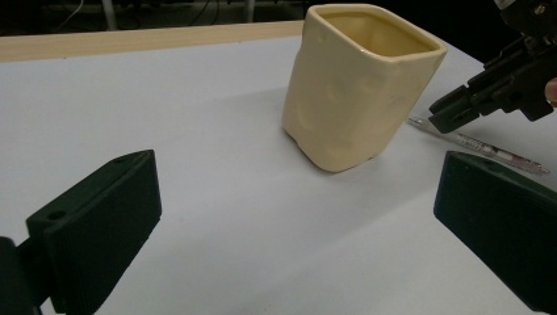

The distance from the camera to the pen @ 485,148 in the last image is 30.2 centimetres.
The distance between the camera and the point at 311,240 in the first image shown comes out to 20.0 centimetres.
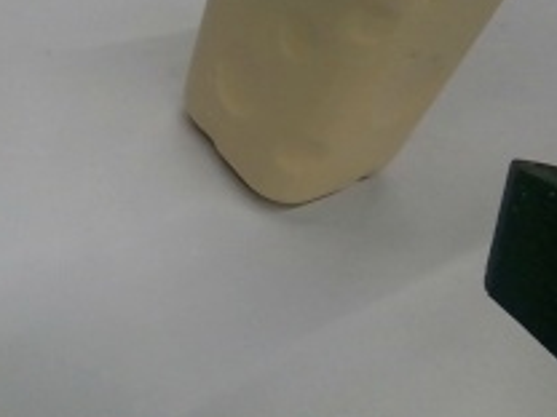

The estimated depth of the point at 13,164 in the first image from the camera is 20.0 centimetres.
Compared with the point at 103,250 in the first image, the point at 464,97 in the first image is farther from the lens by 21.2 centimetres.
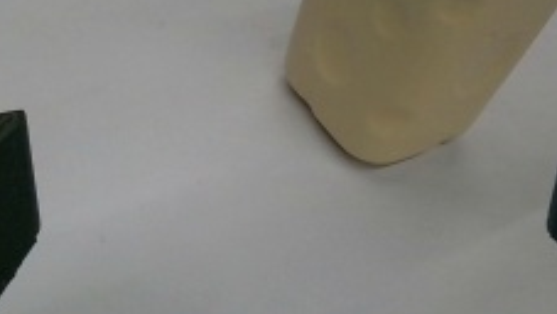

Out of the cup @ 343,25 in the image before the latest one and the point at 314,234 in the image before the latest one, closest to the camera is the cup @ 343,25 in the image before the latest one.
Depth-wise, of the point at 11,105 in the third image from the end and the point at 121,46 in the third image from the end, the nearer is the point at 11,105 in the third image from the end.
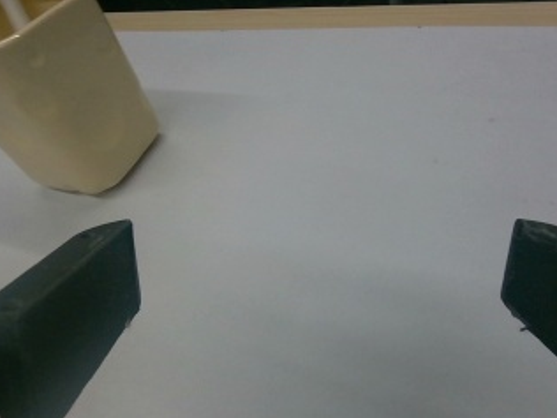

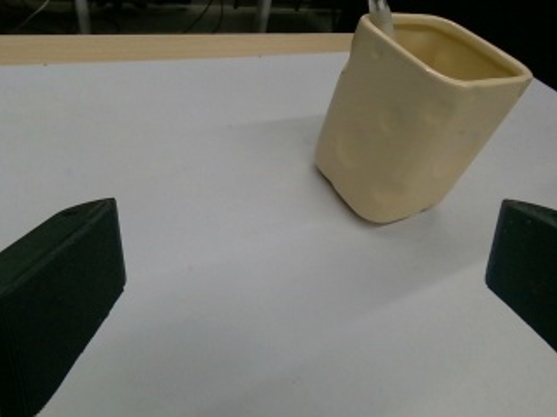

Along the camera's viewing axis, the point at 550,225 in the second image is 9.0 centimetres out.
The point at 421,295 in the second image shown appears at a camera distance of 24.6 centimetres.
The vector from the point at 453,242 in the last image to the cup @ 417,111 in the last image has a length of 11.1 centimetres.
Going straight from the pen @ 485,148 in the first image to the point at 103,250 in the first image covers 35.5 centimetres.
